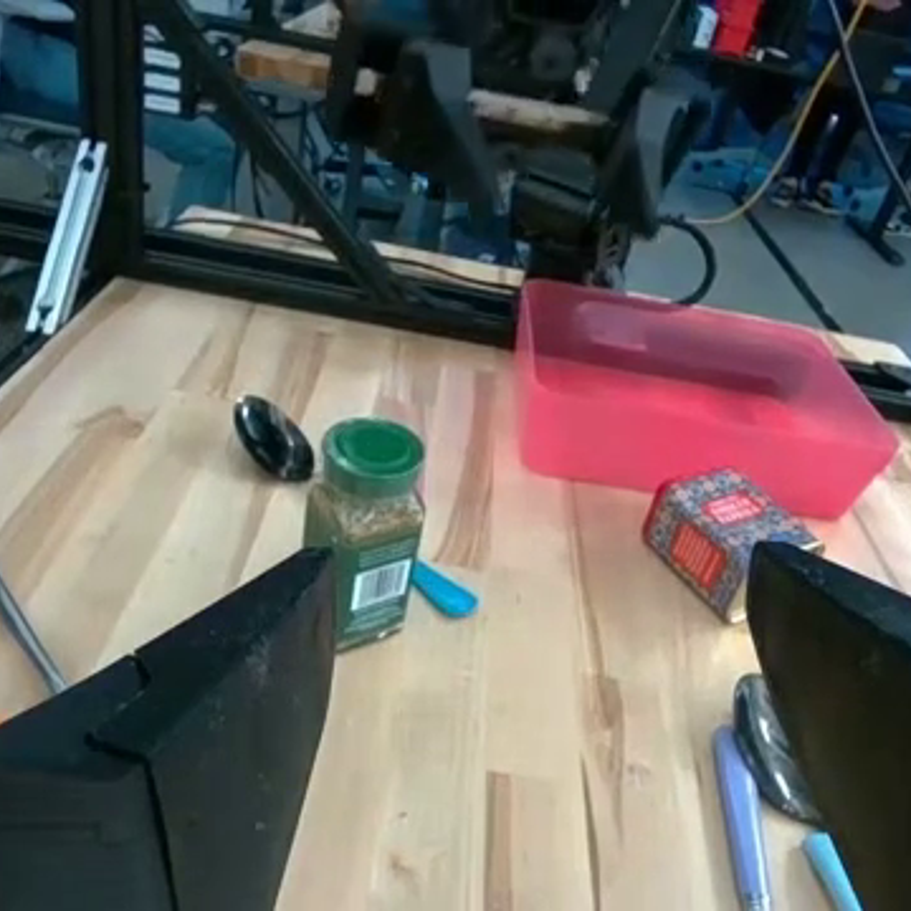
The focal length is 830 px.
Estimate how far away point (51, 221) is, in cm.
67.3
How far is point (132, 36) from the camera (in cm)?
57.2
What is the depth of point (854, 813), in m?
0.09
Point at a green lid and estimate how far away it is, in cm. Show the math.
Pixel: (373, 446)
Opposite edges: (325, 458), (423, 458)
Span in pixels = 423 - 325 = 98 px
Actual span ≈ 4.1 cm
Distance = focal length · actual span / span in pixels = 830 · 4.1 / 98 = 34.7 cm
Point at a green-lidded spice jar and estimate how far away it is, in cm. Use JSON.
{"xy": [368, 514], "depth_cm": 34.7}
